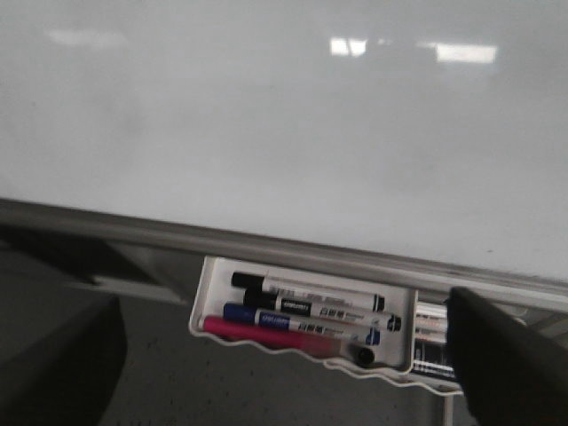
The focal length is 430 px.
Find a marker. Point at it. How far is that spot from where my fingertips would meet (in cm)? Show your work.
Where the fingertips would meet: at (290, 321), depth: about 11.7 cm
Marker: at (287, 287), depth: about 40.6 cm
Forward = object depth - fingertip depth = 40.6 - 11.7 = 28.9 cm
Right of the fingertips: about -0.1 cm
Down from the fingertips: about 4.7 cm
Total distance = sqrt(forward^2 + right^2 + down^2) = sqrt(28.9^2 + (-0.1)^2 + 4.7^2) = 29.3 cm
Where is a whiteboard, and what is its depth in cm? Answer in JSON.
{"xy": [397, 128], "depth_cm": 21.8}
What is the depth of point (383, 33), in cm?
20.1
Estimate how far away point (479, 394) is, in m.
0.087
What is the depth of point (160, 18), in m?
0.221
